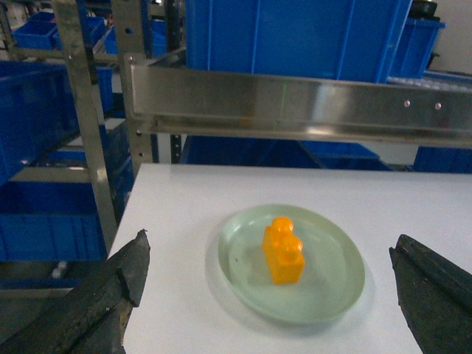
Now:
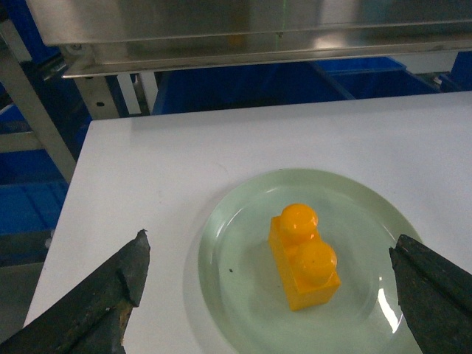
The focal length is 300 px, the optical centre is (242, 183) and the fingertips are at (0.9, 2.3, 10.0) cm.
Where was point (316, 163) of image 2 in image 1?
[296, 205]
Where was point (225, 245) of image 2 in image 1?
[233, 246]
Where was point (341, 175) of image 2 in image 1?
[311, 210]
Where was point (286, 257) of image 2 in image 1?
[272, 248]
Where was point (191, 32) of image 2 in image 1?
[222, 113]
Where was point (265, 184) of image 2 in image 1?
[261, 212]
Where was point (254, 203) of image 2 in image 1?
[253, 222]
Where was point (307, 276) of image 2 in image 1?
[284, 254]
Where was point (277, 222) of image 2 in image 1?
[269, 229]
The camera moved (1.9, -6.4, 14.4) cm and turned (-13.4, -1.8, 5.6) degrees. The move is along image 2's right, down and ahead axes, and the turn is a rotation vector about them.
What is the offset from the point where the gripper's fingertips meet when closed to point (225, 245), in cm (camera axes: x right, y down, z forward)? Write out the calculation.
Match in image 1: (233, 246)
Lens distortion: small
Without the rotation = (233, 246) rotated by (13.4, 1.8, -5.6) degrees = (245, 175)
Shift in y = 175 - 245 = -70 px
Pixels from centre = 175 - 183 = -8 px
Depth = (focal length · move down - pixels from centre · move ahead) / shift = (300 · (-6.4) - (-8) · 14.4) / (-70) = (-1920 - (-115.2)) / (-70) = -1804.8 / (-70) = 25.8 cm
Right of the camera = (x - centre x) · depth / focal length = (225 - 242) · 25.8 / 300 = -1.5 cm
Down from the camera = (y - centre y) · depth / focal length = (245 - 183) · 25.8 / 300 = 5.3 cm
Offset = (right, down, depth) - fingertips = (-1.5, 5.3, 25.8) - (0.9, 2.3, 10.0) = (-2.4, 3.0, 15.8) cm
Between the fingers? no
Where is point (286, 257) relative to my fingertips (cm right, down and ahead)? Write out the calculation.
Match in image 1: (272, 248)
Lens distortion: small
Without the rotation = (272, 248) rotated by (13.4, 1.8, -5.6) degrees = (284, 173)
Shift in y = 173 - 257 = -84 px
Pixels from centre = 173 - 183 = -10 px
Depth = (focal length · move down - pixels from centre · move ahead) / shift = (300 · (-6.4) - (-10) · 14.4) / (-84) = (-1920 - (-144)) / (-84) = -1776 / (-84) = 21.1 cm
Right of the camera = (x - centre x) · depth / focal length = (286 - 242) · 21.1 / 300 = 3.1 cm
Down from the camera = (y - centre y) · depth / focal length = (257 - 183) · 21.1 / 300 = 5.2 cm
Offset = (right, down, depth) - fingertips = (3.1, 5.2, 21.1) - (0.9, 2.3, 10.0) = (2.2, 2.9, 11.1) cm
Between the fingers? no
